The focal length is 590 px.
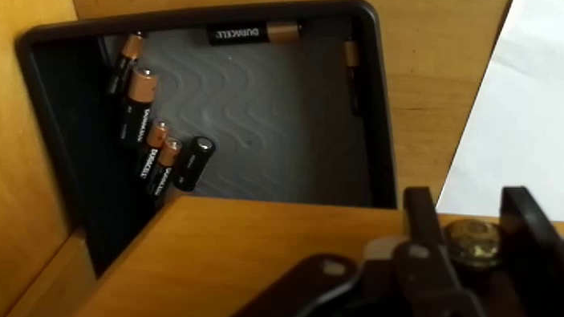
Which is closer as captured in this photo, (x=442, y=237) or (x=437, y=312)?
(x=437, y=312)

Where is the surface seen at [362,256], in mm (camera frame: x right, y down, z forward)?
(24, 29, 173)

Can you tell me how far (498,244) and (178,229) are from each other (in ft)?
0.332

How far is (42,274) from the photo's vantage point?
0.322 metres

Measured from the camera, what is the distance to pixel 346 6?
0.838 feet

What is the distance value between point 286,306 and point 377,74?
0.181 m

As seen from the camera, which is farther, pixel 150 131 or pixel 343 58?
pixel 150 131

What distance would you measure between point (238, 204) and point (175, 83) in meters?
0.146

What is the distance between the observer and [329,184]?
349 millimetres

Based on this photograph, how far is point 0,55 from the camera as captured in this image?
288mm

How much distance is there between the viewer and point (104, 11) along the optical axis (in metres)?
0.334

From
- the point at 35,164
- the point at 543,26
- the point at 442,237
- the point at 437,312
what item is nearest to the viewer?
the point at 437,312

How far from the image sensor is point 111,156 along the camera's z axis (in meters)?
0.347

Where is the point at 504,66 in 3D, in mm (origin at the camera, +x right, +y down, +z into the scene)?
(118, -49, 300)

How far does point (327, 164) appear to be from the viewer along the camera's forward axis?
0.342 metres

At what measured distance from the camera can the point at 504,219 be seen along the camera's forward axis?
0.159m

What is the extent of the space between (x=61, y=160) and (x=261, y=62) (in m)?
0.113

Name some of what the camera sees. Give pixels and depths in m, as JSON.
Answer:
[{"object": "black tray", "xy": [200, 12], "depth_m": 0.267}]
